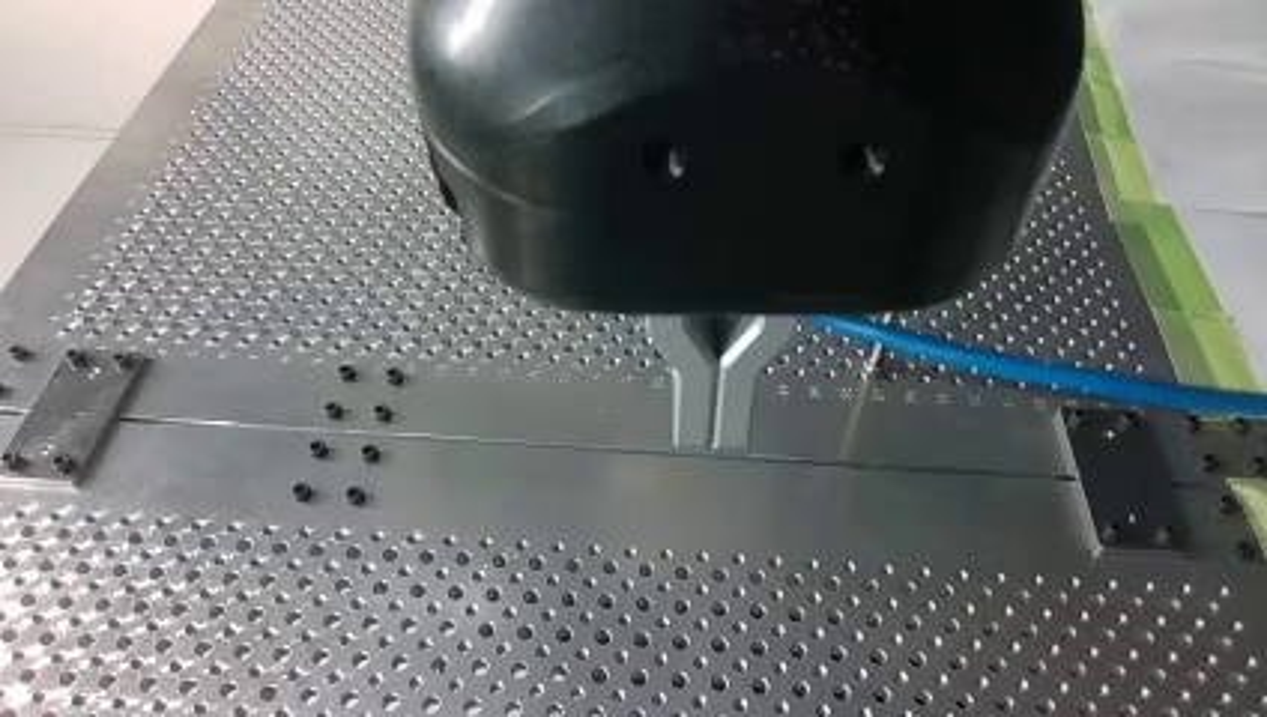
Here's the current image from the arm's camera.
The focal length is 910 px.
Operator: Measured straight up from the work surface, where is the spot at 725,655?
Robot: 0.0 cm.
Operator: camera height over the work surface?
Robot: 44.0 cm.
